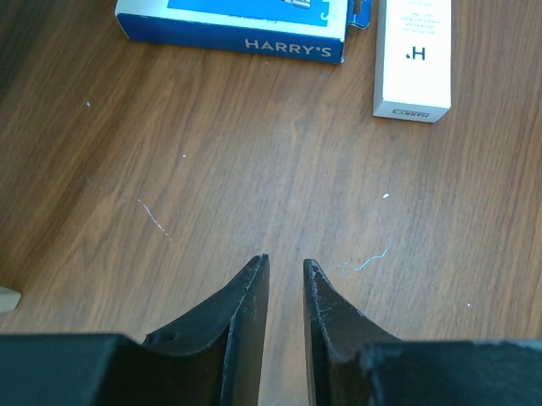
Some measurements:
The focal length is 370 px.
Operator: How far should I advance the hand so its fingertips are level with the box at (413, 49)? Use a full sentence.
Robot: In the gripper's forward direction, the gap from the tips to the box at (413, 49) measures 8.5 in.
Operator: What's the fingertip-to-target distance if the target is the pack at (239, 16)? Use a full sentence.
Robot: The gap from the gripper tips to the pack at (239, 16) is around 9.4 in.
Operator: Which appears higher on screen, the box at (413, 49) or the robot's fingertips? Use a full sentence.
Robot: The box at (413, 49) is higher in the image.
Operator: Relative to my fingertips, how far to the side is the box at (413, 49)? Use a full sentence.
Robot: Seen from the wrist camera, the box at (413, 49) is offset from the fingertips by 3.9 in to the right.
